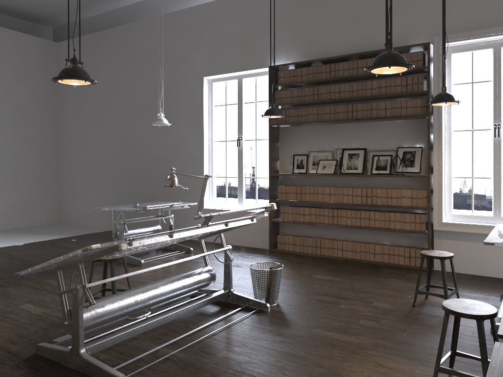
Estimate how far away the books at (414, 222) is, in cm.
596.7
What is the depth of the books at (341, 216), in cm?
654.5
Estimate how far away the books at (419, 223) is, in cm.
592.8
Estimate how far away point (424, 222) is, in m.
5.851
